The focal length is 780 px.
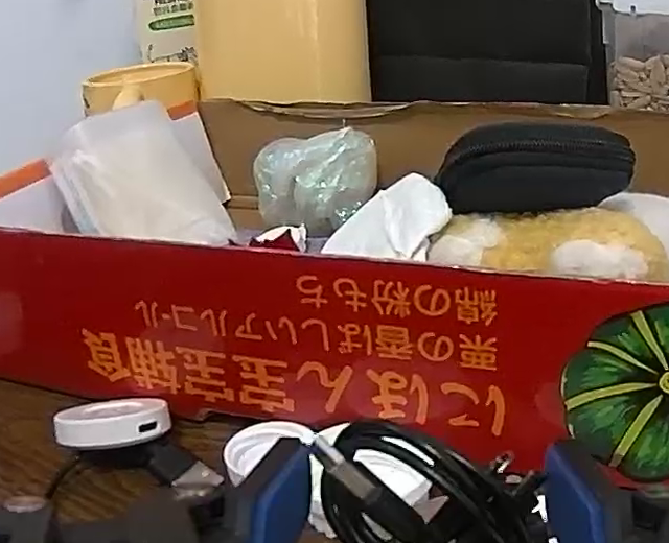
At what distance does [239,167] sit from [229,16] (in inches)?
6.06

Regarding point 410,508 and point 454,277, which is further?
point 454,277

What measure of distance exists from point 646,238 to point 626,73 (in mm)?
361

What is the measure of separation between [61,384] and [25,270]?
1.95 inches

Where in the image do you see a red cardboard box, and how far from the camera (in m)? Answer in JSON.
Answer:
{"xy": [240, 343], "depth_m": 0.248}

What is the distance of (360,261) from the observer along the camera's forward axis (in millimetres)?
218

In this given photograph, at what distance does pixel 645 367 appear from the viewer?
0.198 meters

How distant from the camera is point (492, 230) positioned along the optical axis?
0.283m

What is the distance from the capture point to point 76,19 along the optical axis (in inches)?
38.61

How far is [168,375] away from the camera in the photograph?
0.880 feet

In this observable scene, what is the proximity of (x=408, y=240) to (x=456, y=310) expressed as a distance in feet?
0.236

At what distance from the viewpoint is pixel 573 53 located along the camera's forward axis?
591mm

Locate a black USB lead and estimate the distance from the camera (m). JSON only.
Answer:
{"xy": [168, 461], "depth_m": 0.237}

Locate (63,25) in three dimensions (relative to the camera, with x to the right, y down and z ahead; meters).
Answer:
(-0.382, -0.337, 0.996)

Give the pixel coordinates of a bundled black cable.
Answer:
(416, 510)

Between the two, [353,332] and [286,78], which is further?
[286,78]

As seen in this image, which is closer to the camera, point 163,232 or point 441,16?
point 163,232

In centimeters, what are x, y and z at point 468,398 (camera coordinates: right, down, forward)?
(3.9, 3.7, 22.4)

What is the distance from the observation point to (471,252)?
279mm

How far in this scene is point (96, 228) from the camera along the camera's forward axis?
352mm
